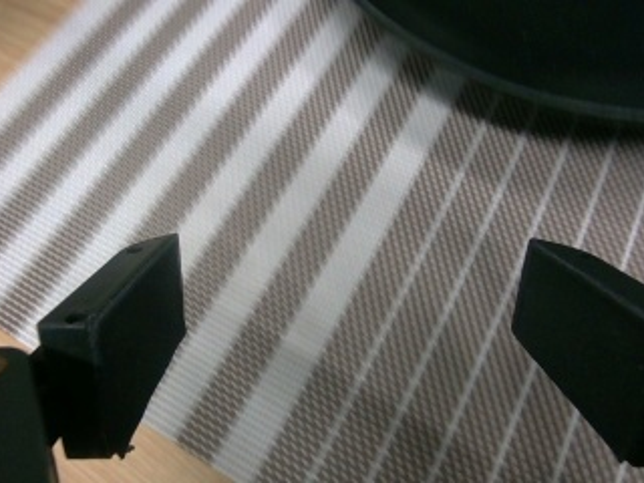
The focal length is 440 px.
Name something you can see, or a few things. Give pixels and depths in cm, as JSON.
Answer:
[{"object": "mat", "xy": [363, 242], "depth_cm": 13.0}, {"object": "plate", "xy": [562, 51], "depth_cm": 14.3}]

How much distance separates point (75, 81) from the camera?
0.513ft

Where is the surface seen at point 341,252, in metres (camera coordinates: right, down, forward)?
(0.005, 0.003, 0.129)

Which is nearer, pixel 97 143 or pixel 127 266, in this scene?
pixel 127 266

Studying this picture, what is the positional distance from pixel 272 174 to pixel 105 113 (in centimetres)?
6.6

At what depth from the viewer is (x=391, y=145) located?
14.3 centimetres

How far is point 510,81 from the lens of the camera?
0.396 feet

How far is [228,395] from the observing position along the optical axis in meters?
0.115

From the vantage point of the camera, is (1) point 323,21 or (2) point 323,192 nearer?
(2) point 323,192

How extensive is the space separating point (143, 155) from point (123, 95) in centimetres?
2.8

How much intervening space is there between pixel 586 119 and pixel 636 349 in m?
0.103

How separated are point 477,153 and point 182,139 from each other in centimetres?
9.7

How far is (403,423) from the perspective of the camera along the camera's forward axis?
0.112m

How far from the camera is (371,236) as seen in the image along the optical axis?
131 mm

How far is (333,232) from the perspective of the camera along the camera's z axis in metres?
0.132

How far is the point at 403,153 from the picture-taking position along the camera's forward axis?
0.141m

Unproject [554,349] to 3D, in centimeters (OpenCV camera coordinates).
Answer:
(4.5, 2.1, 8.6)
